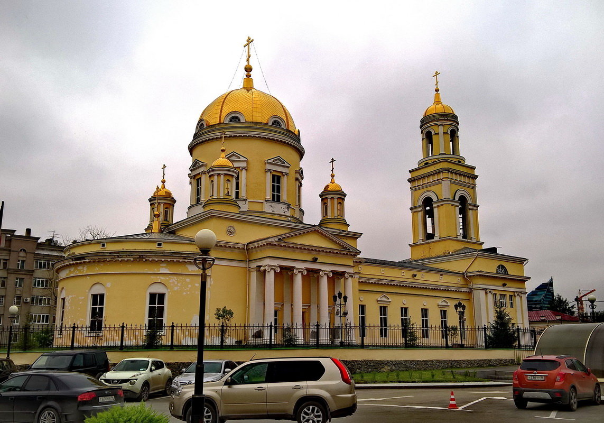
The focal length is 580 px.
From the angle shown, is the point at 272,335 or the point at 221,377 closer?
the point at 221,377

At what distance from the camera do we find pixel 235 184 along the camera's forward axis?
40.6m

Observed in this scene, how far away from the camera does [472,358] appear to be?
34.0 metres

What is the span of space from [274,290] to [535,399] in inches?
834

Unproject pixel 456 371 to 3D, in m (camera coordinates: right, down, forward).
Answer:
(8.10, 8.39, 30.30)

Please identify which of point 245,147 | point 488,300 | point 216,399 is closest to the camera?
point 216,399

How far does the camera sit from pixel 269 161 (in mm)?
41250

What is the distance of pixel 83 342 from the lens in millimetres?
31188

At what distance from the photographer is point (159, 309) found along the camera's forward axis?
3212cm

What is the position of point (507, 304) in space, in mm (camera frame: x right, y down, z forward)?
(18250, 8280, 51250)

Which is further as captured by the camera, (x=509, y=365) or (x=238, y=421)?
(x=509, y=365)

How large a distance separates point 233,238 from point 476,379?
53.0 feet

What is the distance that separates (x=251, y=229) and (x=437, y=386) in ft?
53.7

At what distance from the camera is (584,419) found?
1391 cm

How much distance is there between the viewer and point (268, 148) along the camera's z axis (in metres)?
41.8

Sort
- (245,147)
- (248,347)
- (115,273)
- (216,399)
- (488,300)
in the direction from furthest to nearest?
(488,300)
(245,147)
(115,273)
(248,347)
(216,399)

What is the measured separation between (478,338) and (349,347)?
20.1 metres

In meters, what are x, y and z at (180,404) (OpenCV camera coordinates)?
(-2.69, 4.26, 12.77)

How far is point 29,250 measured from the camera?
6375cm

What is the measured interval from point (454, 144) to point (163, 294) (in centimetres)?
3244

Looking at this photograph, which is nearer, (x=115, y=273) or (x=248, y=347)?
(x=248, y=347)

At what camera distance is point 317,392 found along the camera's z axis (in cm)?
1245

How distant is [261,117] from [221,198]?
28.0ft
